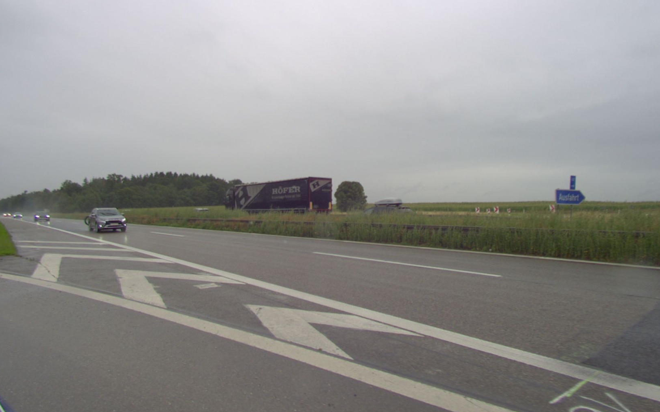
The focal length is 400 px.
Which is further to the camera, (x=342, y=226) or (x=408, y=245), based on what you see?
(x=342, y=226)

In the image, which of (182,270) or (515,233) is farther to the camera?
(515,233)

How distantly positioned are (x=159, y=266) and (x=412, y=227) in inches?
362

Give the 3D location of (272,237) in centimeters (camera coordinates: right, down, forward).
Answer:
(-308, 163, 2152)

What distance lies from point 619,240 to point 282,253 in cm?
918

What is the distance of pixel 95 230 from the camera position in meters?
28.8

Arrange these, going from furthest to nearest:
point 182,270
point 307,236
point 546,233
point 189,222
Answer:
point 189,222 → point 307,236 → point 546,233 → point 182,270

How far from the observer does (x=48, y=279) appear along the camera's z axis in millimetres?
8739

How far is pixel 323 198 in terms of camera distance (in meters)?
32.2

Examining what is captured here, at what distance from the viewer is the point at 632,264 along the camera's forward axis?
9633 mm

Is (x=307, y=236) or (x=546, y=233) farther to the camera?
(x=307, y=236)

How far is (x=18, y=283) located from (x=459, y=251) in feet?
38.3

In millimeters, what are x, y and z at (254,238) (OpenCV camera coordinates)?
(-3865, 1621, 20606)

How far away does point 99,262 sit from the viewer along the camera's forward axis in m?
11.6

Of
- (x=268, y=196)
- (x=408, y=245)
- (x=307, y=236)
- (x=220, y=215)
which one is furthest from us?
(x=268, y=196)

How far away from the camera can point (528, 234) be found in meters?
11.9

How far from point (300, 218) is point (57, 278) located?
47.2 ft

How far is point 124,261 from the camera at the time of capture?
37.9ft

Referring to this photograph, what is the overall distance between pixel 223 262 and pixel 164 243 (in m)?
8.05

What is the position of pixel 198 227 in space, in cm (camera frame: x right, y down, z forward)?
(-1021, 160, 3110)

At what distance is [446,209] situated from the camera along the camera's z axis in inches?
665

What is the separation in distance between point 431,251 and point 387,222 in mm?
2750

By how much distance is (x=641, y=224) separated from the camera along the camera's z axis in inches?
415
